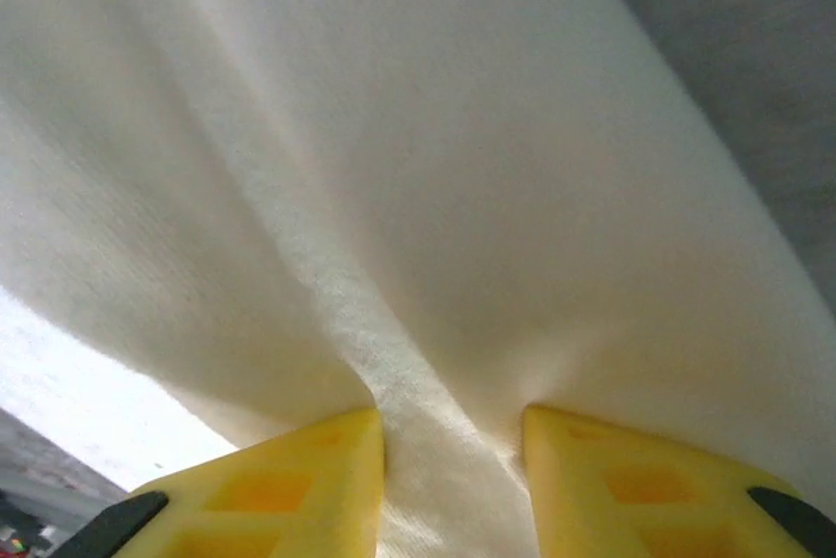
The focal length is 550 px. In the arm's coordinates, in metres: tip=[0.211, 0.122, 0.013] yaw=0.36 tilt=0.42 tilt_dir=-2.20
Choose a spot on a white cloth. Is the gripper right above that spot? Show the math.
White cloth: at (342, 142)
Spot straight below the gripper: (457, 431)
Gap right in the picture ≈ -0.016 m
Gap up in the picture ≈ 0.052 m
Picture right, in the arm's axes = (cos(yaw), sin(yaw)) = (cos(0.36), sin(0.36)) = (0.936, 0.352)
Picture up, in the arm's axes = (-sin(yaw), cos(yaw)) = (-0.352, 0.936)
Move = gap right * picture right + gap up * picture up = -0.016 * (0.936, 0.352) + 0.052 * (-0.352, 0.936) = (-0.033, 0.043) m
Goal = tip + move = (0.211, 0.122) + (-0.033, 0.043) = (0.178, 0.165) m
Length of the move = sqrt((-0.033)^2 + 0.043^2) = 0.054 m
Lined up (within 0.02 m)? 0.054 >= 0.02, so no
